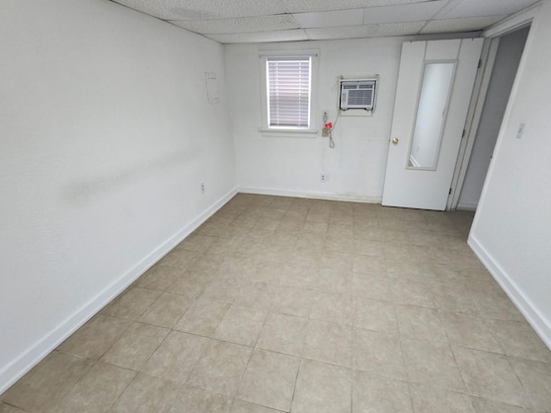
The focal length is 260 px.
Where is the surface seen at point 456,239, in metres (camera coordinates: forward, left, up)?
(2.74, -1.96, -0.35)

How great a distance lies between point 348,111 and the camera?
129 inches

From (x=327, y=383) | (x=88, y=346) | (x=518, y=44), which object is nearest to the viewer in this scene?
(x=327, y=383)

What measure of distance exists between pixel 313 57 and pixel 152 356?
11.2ft

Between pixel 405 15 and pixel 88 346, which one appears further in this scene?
pixel 405 15

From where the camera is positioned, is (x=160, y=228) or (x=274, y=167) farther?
(x=274, y=167)

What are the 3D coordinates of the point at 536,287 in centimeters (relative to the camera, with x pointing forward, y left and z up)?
(174, -180, -55)

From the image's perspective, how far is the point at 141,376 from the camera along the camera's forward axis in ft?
5.06

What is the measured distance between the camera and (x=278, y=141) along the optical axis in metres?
3.72

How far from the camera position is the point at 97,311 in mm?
1982

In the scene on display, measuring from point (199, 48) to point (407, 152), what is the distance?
108 inches

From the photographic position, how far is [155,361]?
1.63 metres

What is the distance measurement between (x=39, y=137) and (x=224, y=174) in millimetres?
2350

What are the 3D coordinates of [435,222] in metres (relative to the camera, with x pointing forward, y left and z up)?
(3.09, -1.96, -0.19)

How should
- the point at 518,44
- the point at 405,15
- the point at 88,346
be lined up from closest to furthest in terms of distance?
the point at 88,346 < the point at 405,15 < the point at 518,44

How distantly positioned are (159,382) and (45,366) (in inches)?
28.4

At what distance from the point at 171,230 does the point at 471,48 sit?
3.72 meters

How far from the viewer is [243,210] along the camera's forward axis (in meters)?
3.55

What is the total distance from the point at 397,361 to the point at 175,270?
1.88 metres

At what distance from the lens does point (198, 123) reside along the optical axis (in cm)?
296

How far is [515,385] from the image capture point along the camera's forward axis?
1412 millimetres

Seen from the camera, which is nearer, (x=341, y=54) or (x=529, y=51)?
(x=529, y=51)

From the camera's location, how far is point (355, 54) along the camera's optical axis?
9.92ft
